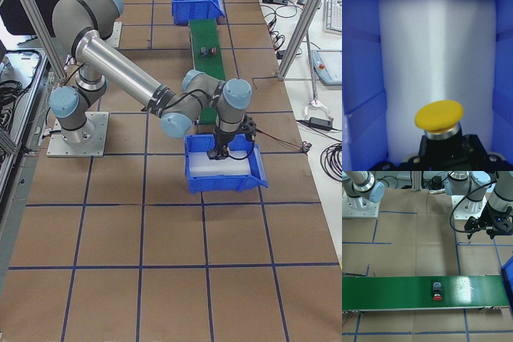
Question: Say the depth of the yellow-capped button at column 439, row 114.
Answer: 13.3 centimeters.

Question: Say the depth of the point at column 364, row 78.
Answer: 20.0 centimeters.

Question: Say the depth of the point at column 434, row 77.
Answer: 25.7 centimeters.

